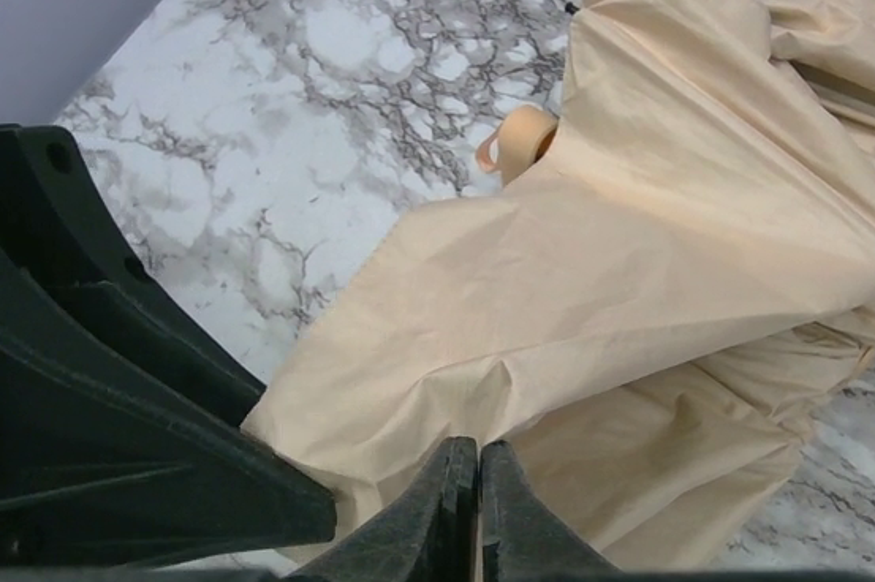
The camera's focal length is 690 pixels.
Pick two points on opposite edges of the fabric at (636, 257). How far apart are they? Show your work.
True size ≈ 13.7 cm
Edges: (530, 169), (816, 406)
Size in the image = √((816 - 530)² + (406 - 169)²) = 371 px
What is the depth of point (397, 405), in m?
0.164
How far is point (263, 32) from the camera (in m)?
0.490
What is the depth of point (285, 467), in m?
0.164
